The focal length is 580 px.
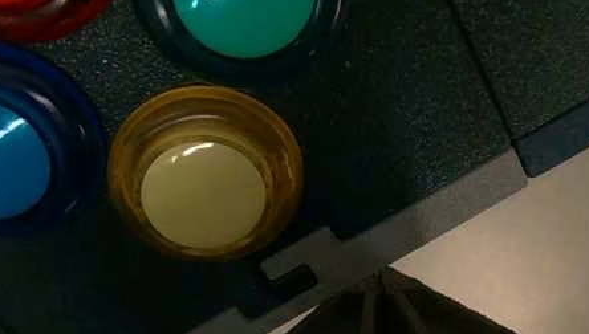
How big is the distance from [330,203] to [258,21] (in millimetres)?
38

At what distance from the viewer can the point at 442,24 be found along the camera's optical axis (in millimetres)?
97

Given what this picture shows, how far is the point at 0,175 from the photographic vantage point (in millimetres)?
94

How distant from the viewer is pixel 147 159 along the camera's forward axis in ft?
0.31

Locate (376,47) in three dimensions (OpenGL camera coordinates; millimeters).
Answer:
(14, 20, -98)

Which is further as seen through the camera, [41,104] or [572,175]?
[572,175]

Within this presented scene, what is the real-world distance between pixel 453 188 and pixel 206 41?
0.06 m

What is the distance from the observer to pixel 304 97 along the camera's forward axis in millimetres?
100

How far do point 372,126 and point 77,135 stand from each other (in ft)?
0.16

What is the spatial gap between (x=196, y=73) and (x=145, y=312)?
5.2 cm

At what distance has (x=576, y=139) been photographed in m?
0.11

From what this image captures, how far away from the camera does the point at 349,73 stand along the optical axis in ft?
0.33

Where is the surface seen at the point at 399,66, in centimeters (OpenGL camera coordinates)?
(1.8, 1.7, -9.9)

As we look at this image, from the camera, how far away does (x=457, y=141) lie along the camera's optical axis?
107 millimetres

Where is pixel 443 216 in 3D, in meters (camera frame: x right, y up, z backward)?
(0.030, -0.010, -0.114)

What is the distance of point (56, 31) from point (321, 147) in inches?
1.82

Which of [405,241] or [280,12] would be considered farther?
[405,241]

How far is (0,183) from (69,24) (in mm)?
28

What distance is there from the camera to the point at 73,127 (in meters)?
0.09

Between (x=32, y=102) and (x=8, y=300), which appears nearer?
(x=32, y=102)

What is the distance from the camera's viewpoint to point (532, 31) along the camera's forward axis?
0.10 m

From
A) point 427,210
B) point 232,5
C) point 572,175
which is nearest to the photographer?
point 232,5

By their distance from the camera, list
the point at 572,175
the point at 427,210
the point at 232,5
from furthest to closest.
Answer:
the point at 572,175, the point at 427,210, the point at 232,5
